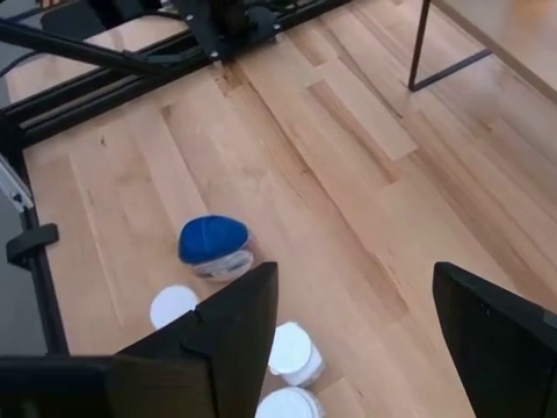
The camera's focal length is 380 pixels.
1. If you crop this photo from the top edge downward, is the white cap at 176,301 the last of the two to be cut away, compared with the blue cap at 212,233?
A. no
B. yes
B.
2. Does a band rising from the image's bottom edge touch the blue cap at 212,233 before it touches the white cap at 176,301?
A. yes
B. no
B.
